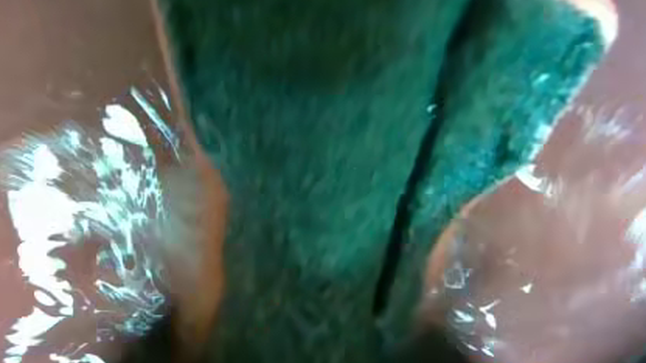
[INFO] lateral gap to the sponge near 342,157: Right: 0.007 m
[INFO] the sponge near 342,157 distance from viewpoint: 0.064 m
